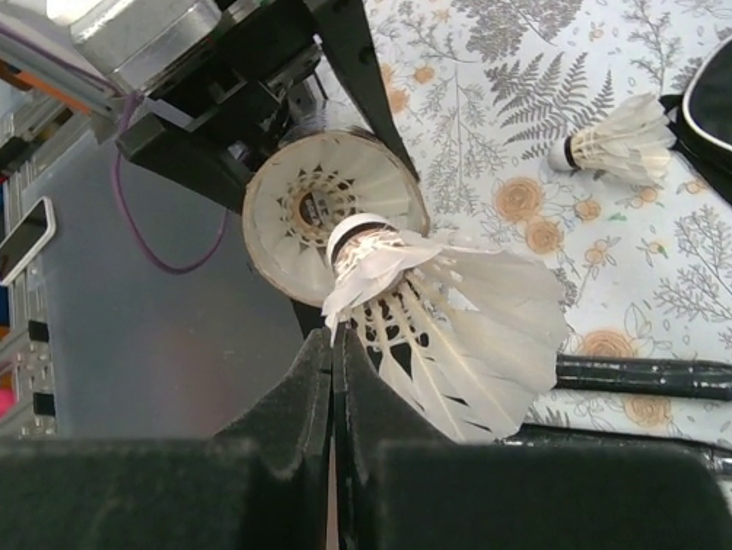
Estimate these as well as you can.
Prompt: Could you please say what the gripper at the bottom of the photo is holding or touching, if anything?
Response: A white feather shuttlecock.

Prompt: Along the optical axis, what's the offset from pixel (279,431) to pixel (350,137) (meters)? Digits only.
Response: 0.118

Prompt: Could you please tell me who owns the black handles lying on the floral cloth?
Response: I'm sorry, but the photo can't show who owns them.

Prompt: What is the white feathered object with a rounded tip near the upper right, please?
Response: It is a badminton shuttlecock.

